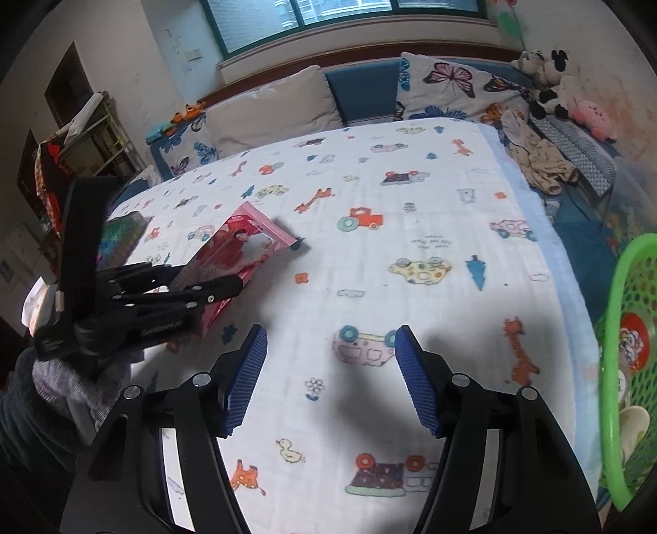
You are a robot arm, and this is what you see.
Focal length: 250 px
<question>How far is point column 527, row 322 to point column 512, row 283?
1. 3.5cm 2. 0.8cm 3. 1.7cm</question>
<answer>1.</answer>
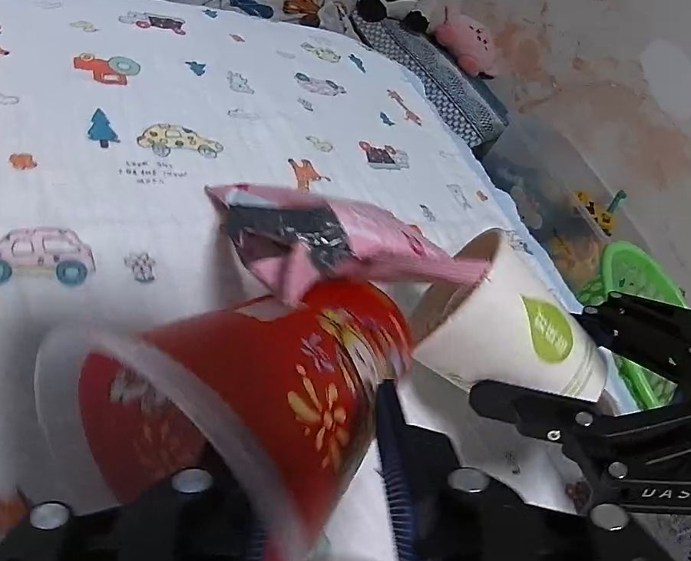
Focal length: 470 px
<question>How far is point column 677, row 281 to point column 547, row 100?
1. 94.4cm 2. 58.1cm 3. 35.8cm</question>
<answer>2.</answer>
